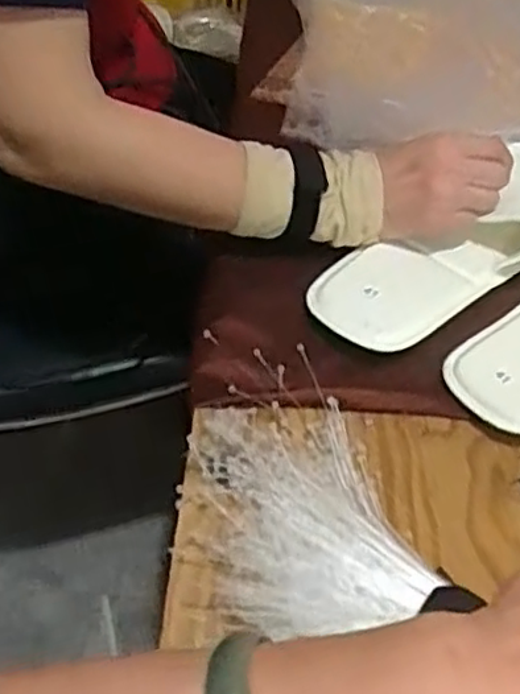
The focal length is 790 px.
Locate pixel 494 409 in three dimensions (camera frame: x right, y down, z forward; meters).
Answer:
(0.150, 0.040, 0.506)

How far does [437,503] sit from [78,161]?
1.020 ft

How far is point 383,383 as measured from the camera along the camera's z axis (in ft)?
1.73

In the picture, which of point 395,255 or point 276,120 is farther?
point 276,120

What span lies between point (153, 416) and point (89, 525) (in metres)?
0.18

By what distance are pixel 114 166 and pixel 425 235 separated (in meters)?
0.23

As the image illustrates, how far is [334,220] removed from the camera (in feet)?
1.88

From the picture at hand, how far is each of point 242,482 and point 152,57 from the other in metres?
0.49

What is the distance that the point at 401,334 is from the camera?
530mm

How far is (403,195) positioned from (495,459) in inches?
7.89

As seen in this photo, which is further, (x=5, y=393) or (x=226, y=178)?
(x=5, y=393)

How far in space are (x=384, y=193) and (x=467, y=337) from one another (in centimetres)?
12.2

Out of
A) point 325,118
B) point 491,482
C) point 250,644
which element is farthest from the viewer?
point 325,118

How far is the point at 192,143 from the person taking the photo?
0.53 metres

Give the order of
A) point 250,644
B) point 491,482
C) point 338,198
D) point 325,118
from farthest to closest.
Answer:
1. point 325,118
2. point 338,198
3. point 491,482
4. point 250,644

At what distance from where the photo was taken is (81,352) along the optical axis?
2.457 feet

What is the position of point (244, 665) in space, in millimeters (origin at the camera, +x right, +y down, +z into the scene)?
(-5, 127, 340)

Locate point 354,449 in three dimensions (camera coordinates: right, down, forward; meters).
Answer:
(0.058, 0.061, 0.489)

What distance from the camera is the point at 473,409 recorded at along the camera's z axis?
51.2cm

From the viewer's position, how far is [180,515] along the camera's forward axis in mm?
469

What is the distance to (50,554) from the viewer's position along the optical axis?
1.12 m

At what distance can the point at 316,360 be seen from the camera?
529 millimetres

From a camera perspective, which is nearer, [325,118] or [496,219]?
[496,219]
